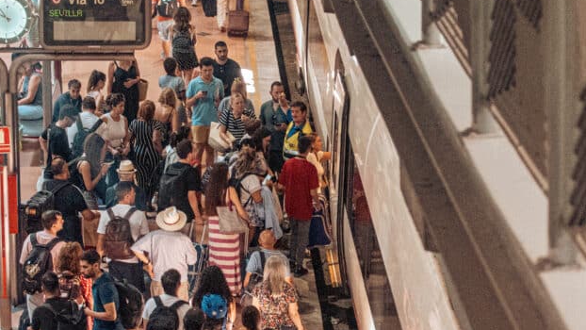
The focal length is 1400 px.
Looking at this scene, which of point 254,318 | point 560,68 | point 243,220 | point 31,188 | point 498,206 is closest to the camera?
point 560,68

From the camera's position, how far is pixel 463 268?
4.51 meters

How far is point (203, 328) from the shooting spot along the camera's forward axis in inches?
413

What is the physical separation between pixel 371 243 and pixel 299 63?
9792 millimetres

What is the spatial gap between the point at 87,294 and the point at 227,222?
2.08m

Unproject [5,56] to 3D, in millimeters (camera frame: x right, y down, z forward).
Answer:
(-4431, -1675, 21648)

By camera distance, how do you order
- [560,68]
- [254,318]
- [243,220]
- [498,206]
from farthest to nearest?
[243,220], [254,318], [498,206], [560,68]

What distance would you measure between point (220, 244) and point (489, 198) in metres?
8.93

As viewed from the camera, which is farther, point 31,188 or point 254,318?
point 31,188

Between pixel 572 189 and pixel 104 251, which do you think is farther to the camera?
pixel 104 251

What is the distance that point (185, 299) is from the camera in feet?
40.6

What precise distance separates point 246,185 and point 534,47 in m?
9.69

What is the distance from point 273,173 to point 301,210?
146 centimetres

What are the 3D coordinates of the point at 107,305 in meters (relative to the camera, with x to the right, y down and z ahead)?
(-1.48, 1.13, 11.21)

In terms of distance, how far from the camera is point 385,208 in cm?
988

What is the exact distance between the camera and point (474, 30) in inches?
191

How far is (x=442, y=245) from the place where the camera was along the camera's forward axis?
15.7ft

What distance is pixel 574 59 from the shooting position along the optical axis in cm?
352

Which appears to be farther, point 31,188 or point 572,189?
point 31,188

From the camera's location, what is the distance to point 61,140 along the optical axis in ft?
50.2

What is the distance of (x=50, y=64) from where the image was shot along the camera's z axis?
1801 centimetres

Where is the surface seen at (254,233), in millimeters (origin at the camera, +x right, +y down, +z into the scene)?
(-380, 680, 13930)

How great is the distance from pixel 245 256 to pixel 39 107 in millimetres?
5780
